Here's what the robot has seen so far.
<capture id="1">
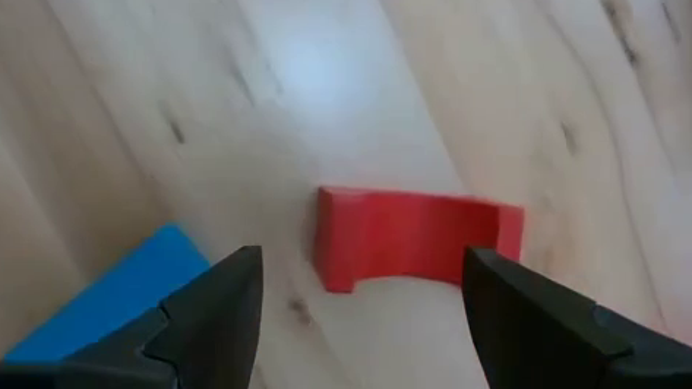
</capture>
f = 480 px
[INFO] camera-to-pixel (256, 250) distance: 103 mm
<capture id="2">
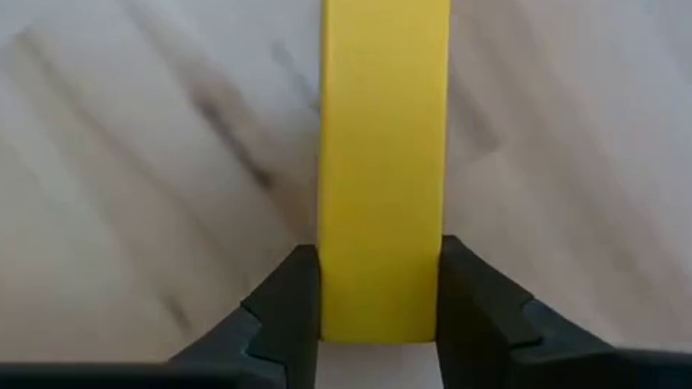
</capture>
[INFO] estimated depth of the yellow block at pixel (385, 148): 89 mm
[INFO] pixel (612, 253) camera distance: 112 mm
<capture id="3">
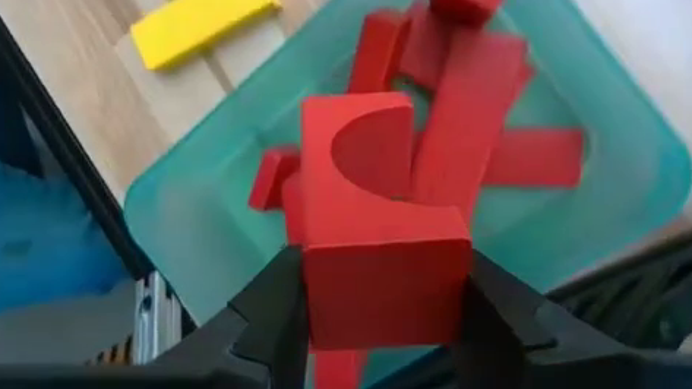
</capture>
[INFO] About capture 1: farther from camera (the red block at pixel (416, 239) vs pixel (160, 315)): The red block at pixel (416, 239)
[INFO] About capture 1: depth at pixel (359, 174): 167 mm
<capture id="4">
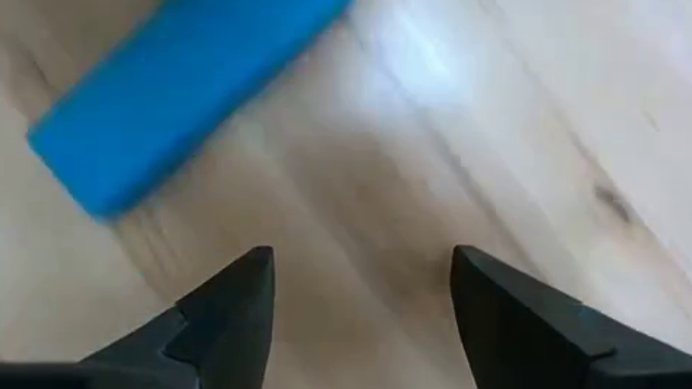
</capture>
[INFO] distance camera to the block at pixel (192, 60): 102 mm
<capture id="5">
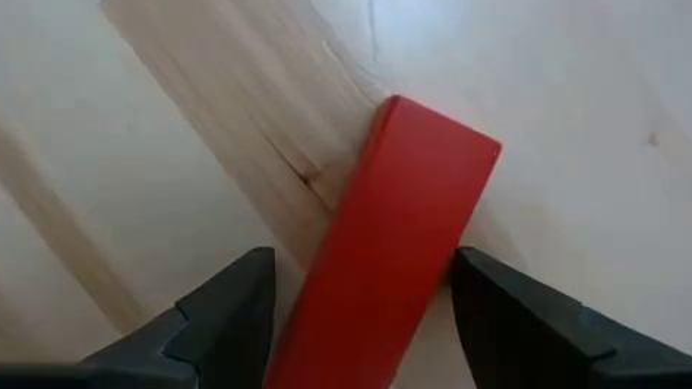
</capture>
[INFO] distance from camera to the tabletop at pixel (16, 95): 100 mm
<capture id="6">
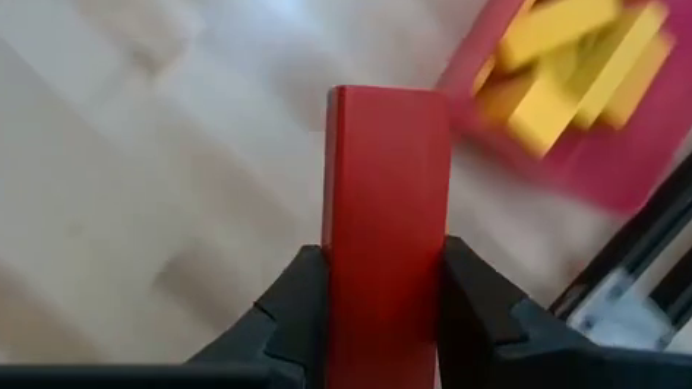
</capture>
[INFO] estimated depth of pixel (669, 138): 285 mm
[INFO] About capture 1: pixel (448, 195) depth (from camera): 174 mm
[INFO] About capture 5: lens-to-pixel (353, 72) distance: 106 mm
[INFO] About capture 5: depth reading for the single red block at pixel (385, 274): 98 mm
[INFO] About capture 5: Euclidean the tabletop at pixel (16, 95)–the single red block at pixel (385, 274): 90 mm
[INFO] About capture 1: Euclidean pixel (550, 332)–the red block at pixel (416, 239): 89 mm
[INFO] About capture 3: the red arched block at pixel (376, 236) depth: 83 mm
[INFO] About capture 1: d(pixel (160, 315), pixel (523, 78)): 153 mm
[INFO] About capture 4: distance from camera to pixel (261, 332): 93 mm
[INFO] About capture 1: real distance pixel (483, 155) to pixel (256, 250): 104 mm
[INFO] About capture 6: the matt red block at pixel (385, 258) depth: 94 mm
